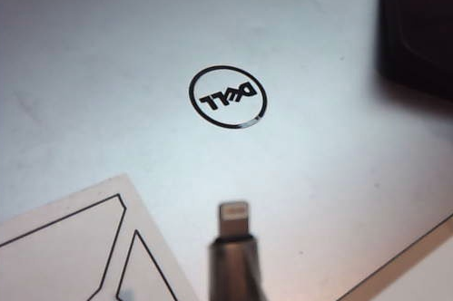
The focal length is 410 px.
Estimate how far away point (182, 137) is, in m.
0.20
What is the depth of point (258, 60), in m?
0.23
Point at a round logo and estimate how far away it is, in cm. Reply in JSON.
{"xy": [228, 96], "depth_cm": 21.4}
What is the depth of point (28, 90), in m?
0.18
